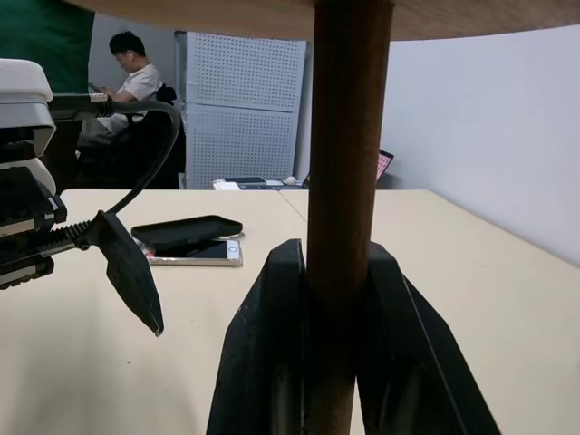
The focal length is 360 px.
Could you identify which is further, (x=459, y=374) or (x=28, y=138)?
(x=28, y=138)

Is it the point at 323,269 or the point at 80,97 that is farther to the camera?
the point at 80,97

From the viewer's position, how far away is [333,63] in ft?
0.208

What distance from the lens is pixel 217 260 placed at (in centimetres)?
44.0

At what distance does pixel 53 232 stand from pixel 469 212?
2.488 ft

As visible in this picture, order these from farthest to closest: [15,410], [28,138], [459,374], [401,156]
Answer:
1. [401,156]
2. [15,410]
3. [28,138]
4. [459,374]

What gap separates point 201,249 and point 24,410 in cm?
24.9

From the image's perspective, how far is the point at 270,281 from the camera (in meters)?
0.070

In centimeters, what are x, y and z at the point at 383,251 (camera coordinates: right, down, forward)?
(2.2, 0.8, 8.1)

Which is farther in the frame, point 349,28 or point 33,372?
point 33,372

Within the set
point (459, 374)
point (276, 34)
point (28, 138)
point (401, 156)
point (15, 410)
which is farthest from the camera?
point (401, 156)

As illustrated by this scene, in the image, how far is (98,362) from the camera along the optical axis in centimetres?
28.1

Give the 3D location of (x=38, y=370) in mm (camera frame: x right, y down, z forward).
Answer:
(-187, 116, 269)

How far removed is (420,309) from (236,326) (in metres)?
0.034

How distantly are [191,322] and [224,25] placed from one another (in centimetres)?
29.6

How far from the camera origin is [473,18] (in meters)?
0.077

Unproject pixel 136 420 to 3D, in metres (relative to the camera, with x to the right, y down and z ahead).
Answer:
(-0.101, 0.139, 0.242)

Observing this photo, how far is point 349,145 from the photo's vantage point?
0.064 meters

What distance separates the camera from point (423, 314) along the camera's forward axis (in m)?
0.064

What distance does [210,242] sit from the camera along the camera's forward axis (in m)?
0.485

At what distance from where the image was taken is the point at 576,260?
1.900ft

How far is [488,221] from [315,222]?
0.774m

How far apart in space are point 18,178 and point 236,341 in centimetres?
14.9
